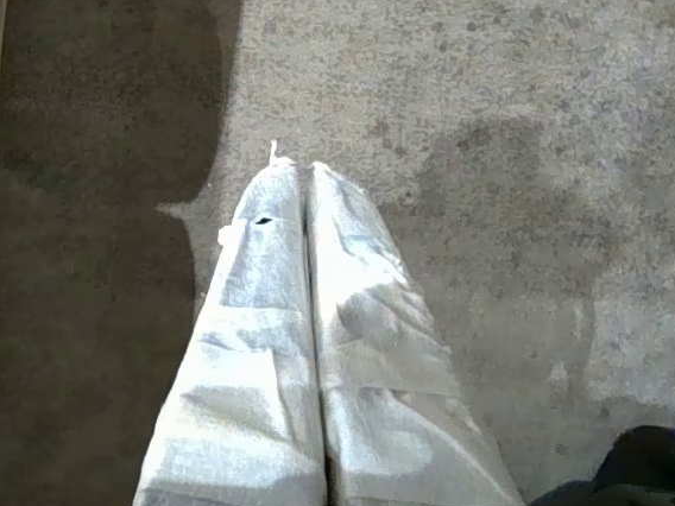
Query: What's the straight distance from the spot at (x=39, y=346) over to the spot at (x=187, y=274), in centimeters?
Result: around 12.3 cm
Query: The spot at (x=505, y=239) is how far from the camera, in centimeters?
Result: around 60.2 cm
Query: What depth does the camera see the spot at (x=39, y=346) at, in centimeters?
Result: around 55.3 cm
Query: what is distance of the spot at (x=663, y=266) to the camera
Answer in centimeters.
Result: around 62.2 cm
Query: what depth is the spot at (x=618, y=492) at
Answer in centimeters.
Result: around 45.3 cm
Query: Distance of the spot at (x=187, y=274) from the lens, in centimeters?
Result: around 56.6 cm
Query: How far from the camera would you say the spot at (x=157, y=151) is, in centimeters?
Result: around 55.5 cm
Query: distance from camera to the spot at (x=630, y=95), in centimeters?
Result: around 60.6 cm
